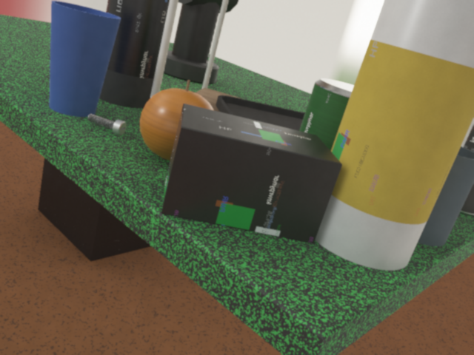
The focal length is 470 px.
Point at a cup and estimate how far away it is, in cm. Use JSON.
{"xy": [79, 56], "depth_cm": 47.1}
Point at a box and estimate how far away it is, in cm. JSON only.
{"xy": [249, 175], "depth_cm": 33.5}
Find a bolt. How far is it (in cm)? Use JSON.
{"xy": [115, 126], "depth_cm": 47.1}
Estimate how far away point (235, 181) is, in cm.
33.5
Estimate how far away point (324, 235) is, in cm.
36.0
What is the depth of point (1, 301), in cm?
154.9
